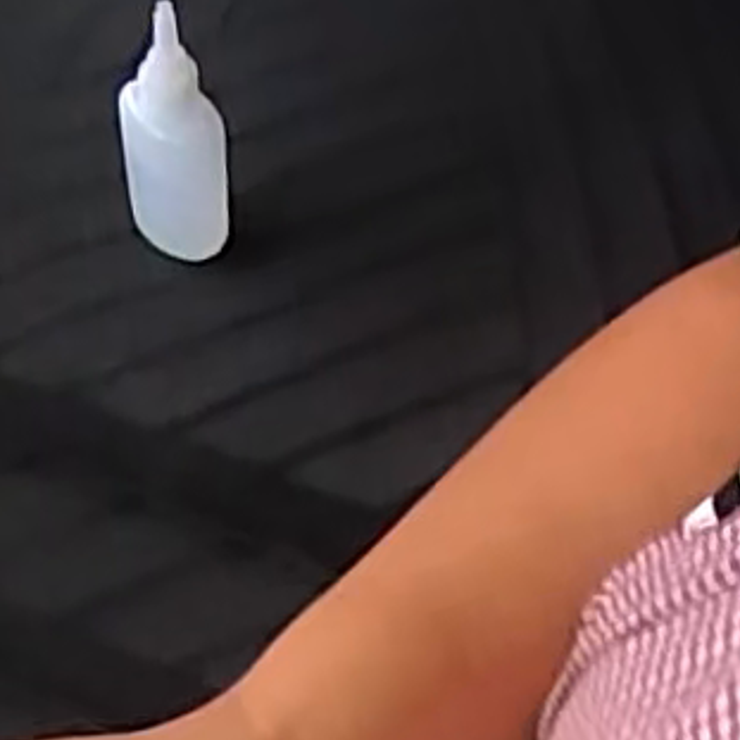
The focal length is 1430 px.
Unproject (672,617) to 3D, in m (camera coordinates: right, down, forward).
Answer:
(0.060, 0.049, 0.307)

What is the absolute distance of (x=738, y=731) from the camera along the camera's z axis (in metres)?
0.270

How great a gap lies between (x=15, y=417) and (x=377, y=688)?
9.50 inches

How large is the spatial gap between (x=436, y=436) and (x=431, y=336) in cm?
4.2

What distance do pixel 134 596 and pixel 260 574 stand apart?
0.045 metres

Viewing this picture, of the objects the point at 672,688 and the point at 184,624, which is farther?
the point at 184,624

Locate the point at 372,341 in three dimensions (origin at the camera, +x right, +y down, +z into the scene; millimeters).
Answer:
(0, -11, 563)

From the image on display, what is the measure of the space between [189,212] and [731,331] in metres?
0.230

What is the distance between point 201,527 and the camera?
0.522 meters

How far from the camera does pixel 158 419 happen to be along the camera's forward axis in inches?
21.25

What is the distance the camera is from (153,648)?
0.500m

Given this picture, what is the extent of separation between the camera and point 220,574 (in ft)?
1.683

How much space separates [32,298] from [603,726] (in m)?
0.332

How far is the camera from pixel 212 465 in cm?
53.3

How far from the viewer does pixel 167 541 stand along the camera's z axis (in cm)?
51.8

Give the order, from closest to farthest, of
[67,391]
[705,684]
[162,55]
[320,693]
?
[705,684] → [320,693] → [162,55] → [67,391]

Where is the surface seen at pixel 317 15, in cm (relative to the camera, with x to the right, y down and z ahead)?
(-2.4, -16.7, 66.2)

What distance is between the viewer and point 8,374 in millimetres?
548

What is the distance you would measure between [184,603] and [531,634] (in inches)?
7.25

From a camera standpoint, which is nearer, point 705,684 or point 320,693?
point 705,684

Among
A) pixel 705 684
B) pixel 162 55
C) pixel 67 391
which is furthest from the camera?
pixel 67 391

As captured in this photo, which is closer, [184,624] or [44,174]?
[184,624]

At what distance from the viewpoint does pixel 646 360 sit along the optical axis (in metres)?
0.406
